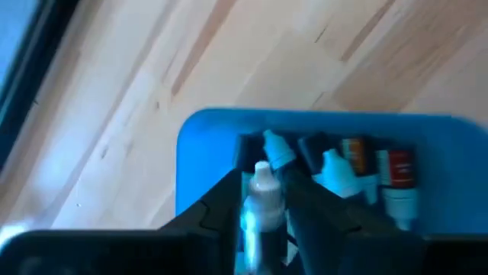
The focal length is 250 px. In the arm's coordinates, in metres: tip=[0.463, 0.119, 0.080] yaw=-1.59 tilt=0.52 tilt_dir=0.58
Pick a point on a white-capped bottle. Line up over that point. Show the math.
White-capped bottle: at (264, 192)
Where the gripper would land: (268, 182)
Gap right in the picture: about 0.000 m
Gap up in the picture: about -0.004 m
Picture right, in the arm's axes = (cos(yaw), sin(yaw)) = (cos(-1.59), sin(-1.59)) = (-0.019, -1.000)
Picture up, in the arm's axes = (-sin(yaw), cos(yaw)) = (1.000, -0.019)
Move = gap right * picture right + gap up * picture up = 0.000 * (-0.019, -1.000) + (-0.004) * (1.000, -0.019) = (-0.004, 0.000) m
New position = tip + move = (0.463, 0.119) + (-0.004, 0.000) = (0.459, 0.119) m
Distance to move = sqrt((-0.004)^2 + 0.000^2) = 0.004 m
Lined up to begin with (within 0.02 m)? 0.004 < 0.02, so yes
